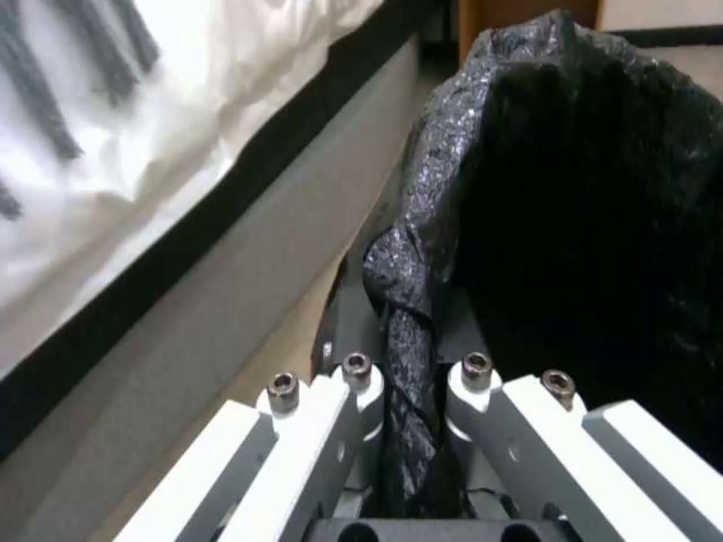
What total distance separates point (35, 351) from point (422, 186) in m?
0.39

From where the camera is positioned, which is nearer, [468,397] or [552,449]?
[552,449]

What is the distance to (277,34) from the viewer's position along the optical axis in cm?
49.9

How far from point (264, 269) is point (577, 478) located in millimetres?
592

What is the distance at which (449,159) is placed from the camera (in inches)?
4.59

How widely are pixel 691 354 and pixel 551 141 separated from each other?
0.12 m

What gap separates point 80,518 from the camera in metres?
0.46

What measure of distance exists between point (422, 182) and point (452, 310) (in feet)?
0.10

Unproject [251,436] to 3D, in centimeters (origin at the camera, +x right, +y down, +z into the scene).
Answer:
(-2.5, 2.7, 8.2)

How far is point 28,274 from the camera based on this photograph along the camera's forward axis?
28.0 centimetres

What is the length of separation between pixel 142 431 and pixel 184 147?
312 mm

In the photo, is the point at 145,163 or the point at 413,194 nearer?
the point at 413,194

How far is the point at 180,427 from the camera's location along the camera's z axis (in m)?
0.55

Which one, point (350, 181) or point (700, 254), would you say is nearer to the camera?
point (700, 254)

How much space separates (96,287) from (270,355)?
0.32 m

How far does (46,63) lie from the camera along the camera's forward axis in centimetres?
27.9

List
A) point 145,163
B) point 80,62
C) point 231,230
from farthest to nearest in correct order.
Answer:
point 231,230 > point 145,163 > point 80,62

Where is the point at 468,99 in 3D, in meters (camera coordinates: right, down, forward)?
(0.036, -0.045, 0.125)

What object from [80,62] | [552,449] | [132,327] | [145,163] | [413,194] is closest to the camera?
[552,449]

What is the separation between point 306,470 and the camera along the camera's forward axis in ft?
0.23

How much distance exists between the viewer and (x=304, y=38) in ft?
1.82

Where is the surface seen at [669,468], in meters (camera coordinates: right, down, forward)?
(0.055, 0.026, 0.065)

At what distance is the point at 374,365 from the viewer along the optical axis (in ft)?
0.34
